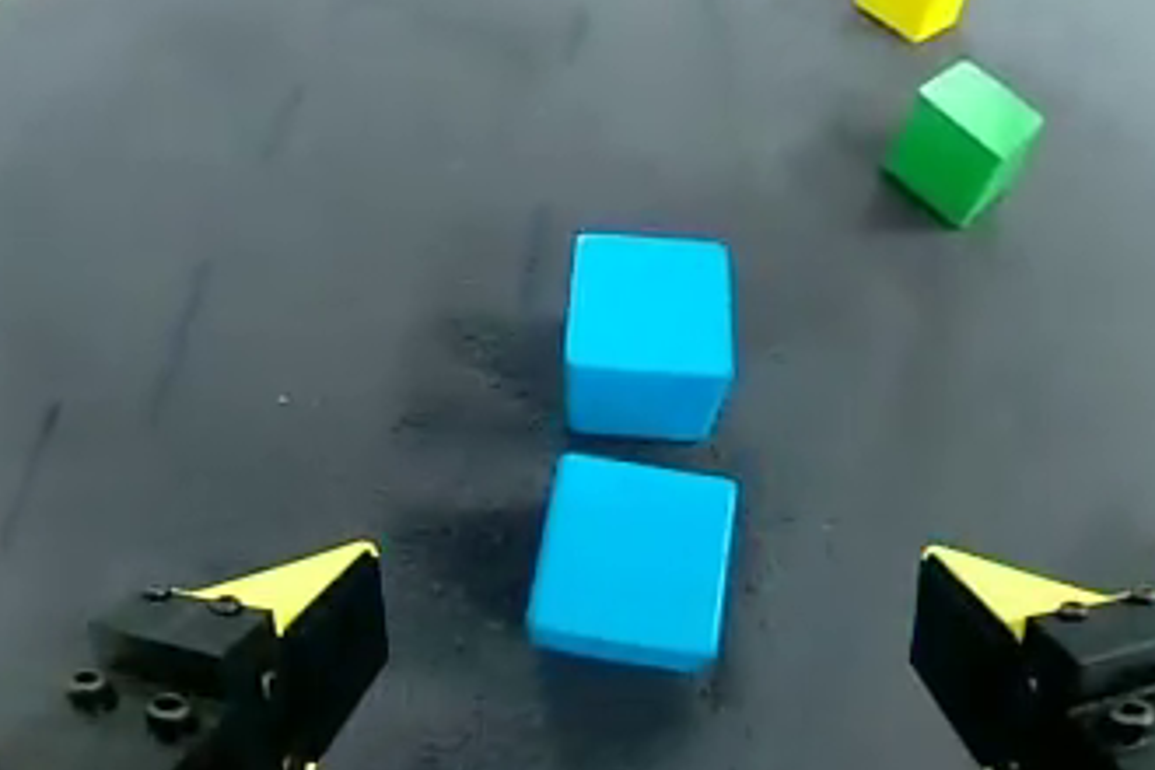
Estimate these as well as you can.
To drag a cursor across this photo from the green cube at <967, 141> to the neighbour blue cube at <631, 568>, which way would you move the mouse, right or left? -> Left
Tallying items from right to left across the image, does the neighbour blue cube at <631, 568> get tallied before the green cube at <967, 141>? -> No
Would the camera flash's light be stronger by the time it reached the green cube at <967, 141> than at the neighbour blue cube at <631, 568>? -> No
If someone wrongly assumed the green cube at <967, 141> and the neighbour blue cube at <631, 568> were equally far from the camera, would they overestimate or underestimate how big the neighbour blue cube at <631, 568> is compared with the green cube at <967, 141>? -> Overestimate
